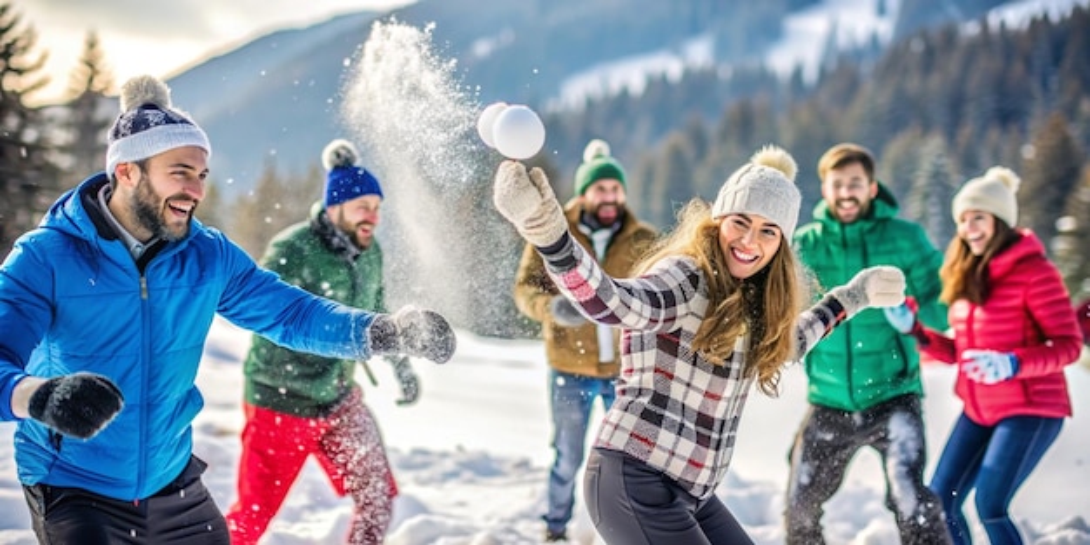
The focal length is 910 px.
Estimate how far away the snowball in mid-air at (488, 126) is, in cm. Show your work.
Edges: (500, 101), (487, 146)
Physical size ≈ 14.7 cm
Size in the image = √((500 − 487)² + (146 − 101)²) = 47 px
Depth = focal length × physical size / size in the image = 910 × 14.7 / 47 = 284.6 cm
